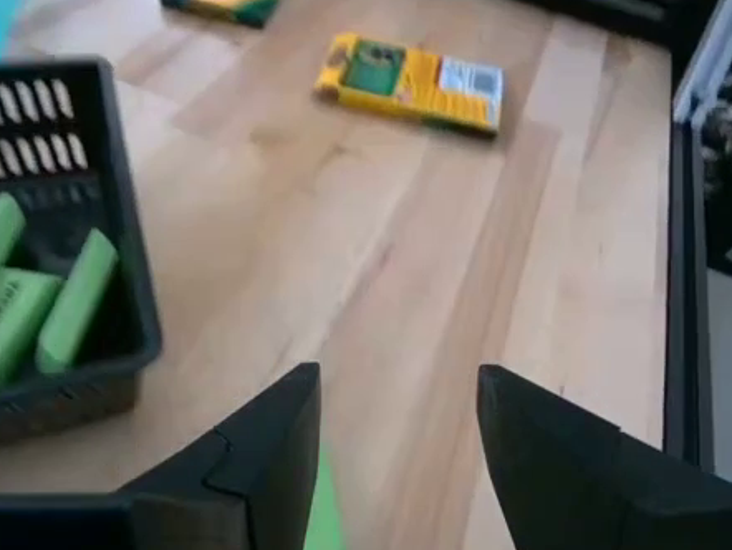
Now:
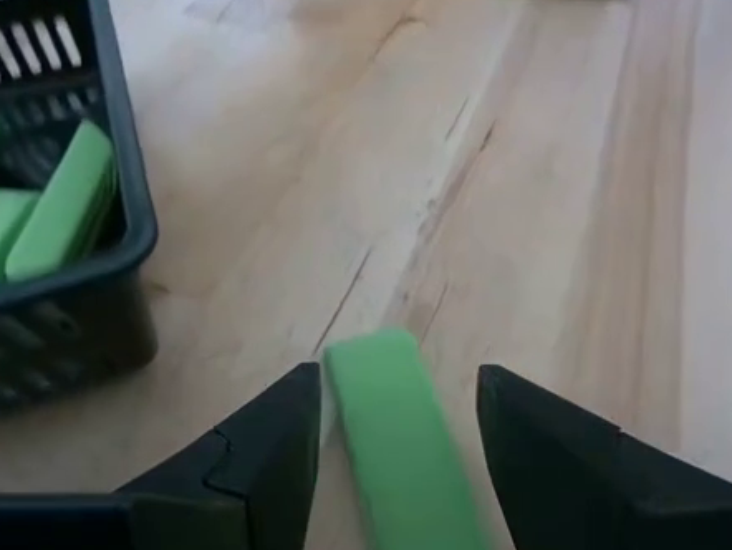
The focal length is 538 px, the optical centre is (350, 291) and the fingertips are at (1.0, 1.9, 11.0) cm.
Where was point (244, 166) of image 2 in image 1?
[207, 263]
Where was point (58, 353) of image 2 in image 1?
[62, 413]
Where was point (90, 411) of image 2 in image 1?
[72, 446]
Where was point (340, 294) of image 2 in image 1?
[269, 368]
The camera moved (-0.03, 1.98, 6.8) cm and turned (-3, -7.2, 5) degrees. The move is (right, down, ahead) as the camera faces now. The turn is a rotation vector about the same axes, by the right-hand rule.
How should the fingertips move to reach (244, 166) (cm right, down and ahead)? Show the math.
Same point in image 1: (207, 263)
Lens distortion: small
With the camera's turn undone = (207, 263) rotated by (3, 7.2, -5) degrees = (274, 245)
Disparity in y = 245 − 166 = 79 px
Pixels from centre = 245 − 291 = -46 px
Depth = (focal length × move down − pixels from centre × move ahead) / disparity = (538 × 1.98 − (-46) × 6.8) / 79 = (1065.24 − (-312.8)) / 79 = 1378.04 / 79 = 17.4 cm
Right of the camera = (x − centre x) × depth / focal length = (244 − 350) × 17.4 / 538 = -3.4 cm
Down from the camera = (y − centre y) × depth / focal length = (166 − 291) × 17.4 / 538 = -4.0 cm
Offset = (right, down, depth) − fingertips = (-3.4, -4.0, 17.4) − (1.0, 1.9, 11.0) = (-4.4, -5.9, 6.4) cm
Between the fingers? no
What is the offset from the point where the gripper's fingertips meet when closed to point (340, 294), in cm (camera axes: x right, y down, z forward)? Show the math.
Same point in image 1: (269, 368)
Lens distortion: small
With the camera's turn undone = (269, 368) rotated by (3, 7.2, -5) degrees = (343, 343)
Disparity in y = 343 − 294 = 49 px
Pixels from centre = 343 − 291 = 52 px
Depth = (focal length × move down − pixels from centre × move ahead) / disparity = (538 × 1.98 − 52 × 6.8) / 49 = (1065.24 − 353.6) / 49 = 711.64 / 49 = 14.5 cm
Right of the camera = (x − centre x) × depth / focal length = (340 − 350) × 14.5 / 538 = -0.3 cm
Down from the camera = (y − centre y) × depth / focal length = (294 − 291) × 14.5 / 538 = 0.1 cm
Offset = (right, down, depth) − fingertips = (-0.3, 0.1, 14.5) − (1.0, 1.9, 11.0) = (-1.3, -1.8, 3.5) cm
Between the fingers? no
